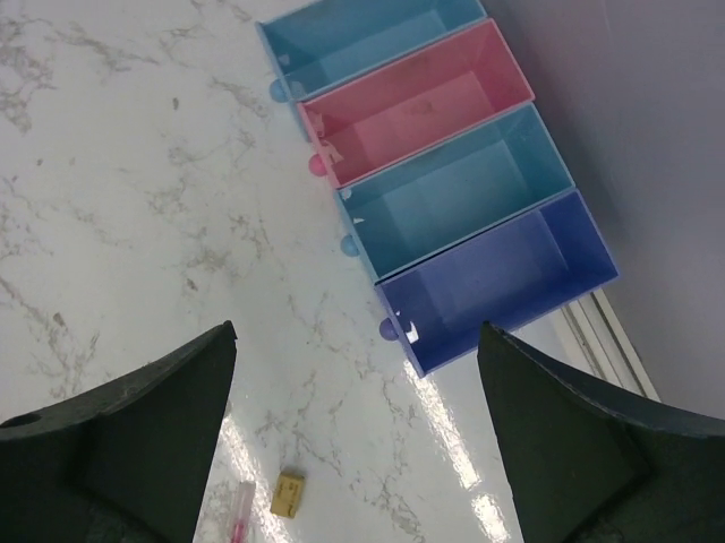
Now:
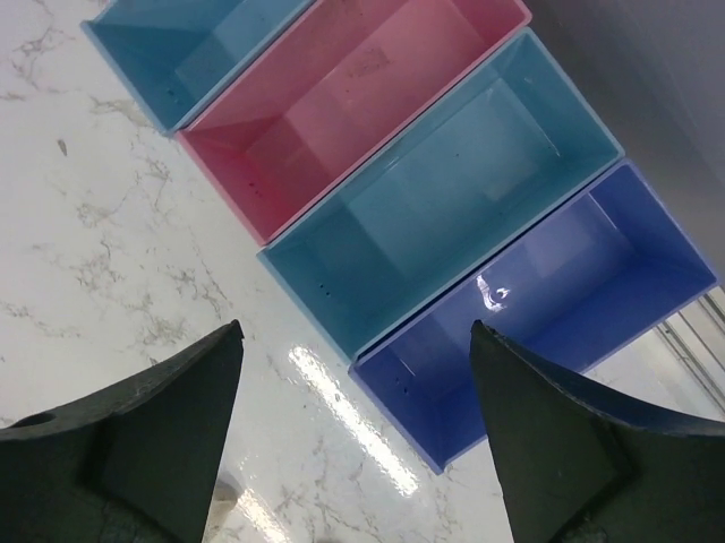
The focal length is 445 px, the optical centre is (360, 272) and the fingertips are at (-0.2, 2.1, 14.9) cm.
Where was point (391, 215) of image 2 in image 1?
[410, 210]
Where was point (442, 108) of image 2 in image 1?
[455, 146]
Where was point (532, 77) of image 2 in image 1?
[527, 136]
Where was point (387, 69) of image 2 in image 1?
[430, 115]
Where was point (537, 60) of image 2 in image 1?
[534, 124]
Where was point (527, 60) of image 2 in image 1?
[527, 124]
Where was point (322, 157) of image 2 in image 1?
[372, 158]
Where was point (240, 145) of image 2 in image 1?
[325, 132]
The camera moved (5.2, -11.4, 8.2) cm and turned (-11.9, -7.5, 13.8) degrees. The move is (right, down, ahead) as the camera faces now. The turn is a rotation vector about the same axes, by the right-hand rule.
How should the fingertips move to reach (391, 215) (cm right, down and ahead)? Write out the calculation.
Same point in image 1: (410, 210)
Lens distortion: small
With the camera's turn undone = (410, 210) rotated by (11.9, 7.5, -13.8) degrees = (445, 91)
Disparity in y = 91 − 215 = -124 px
Pixels from centre = 91 − 272 = -181 px
Depth = (focal length × move down − pixels from centre × move ahead) ÷ disparity = (445 × (-11.4) − (-181) × 8.2) ÷ (-124) = (-5073 − (-1484.2)) ÷ (-124) = -3588.8 ÷ (-124) = 28.9 cm
Right of the camera = (x − centre x) × depth ÷ focal length = (391 − 360) × 28.9 ÷ 445 = 2.0 cm
Down from the camera = (y − centre y) × depth ÷ focal length = (215 − 272) × 28.9 ÷ 445 = -3.7 cm
Offset = (right, down, depth) − fingertips = (2.0, -3.7, 28.9) − (-0.2, 2.1, 14.9) = (2.2, -5.8, 14.0) cm
Would the fingertips close on that exact spot? no
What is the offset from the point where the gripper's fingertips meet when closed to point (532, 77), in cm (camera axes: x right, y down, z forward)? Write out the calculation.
Same point in image 1: (527, 136)
Lens distortion: small
With the camera's turn undone = (527, 136) rotated by (11.9, 7.5, -13.8) degrees = (562, -37)
Disparity in y = -37 − 77 = -114 px
Pixels from centre = -37 − 272 = -309 px
Depth = (focal length × move down − pixels from centre × move ahead) ÷ disparity = (445 × (-11.4) − (-309) × 8.2) ÷ (-114) = (-5073 − (-2533.8)) ÷ (-114) = -2539.2 ÷ (-114) = 22.3 cm
Right of the camera ≈ 8.8 cm
Down from the camera ≈ -9.9 cm
Offset = (right, down, depth) − fingertips = (8.8, -9.9, 22.3) − (-0.2, 2.1, 14.9) = (9.0, -12.0, 7.4) cm
Would the fingertips close on that exact spot? no
